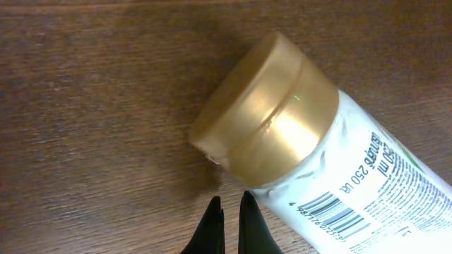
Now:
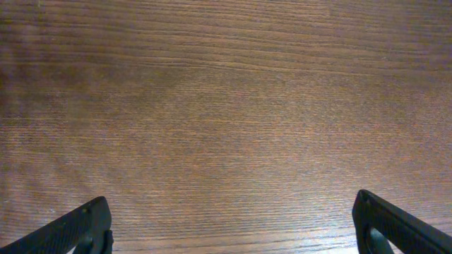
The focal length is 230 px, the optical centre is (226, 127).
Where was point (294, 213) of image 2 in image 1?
out of view
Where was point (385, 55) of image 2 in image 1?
out of view
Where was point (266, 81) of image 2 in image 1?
[28, 40]
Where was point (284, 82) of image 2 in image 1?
[70, 38]
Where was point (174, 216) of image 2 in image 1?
out of view
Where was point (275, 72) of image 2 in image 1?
[43, 18]
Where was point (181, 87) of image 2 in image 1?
out of view
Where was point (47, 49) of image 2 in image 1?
out of view
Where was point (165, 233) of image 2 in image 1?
out of view
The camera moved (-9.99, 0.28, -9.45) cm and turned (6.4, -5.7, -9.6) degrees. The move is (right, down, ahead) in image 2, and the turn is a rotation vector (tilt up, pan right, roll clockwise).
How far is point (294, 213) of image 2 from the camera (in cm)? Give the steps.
In image 1: out of view, so can't triangulate
Depth by eye ≈ 19.7 cm
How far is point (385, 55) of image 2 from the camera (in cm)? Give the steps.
In image 1: out of view, so can't triangulate
Depth by eye ≈ 20.8 cm
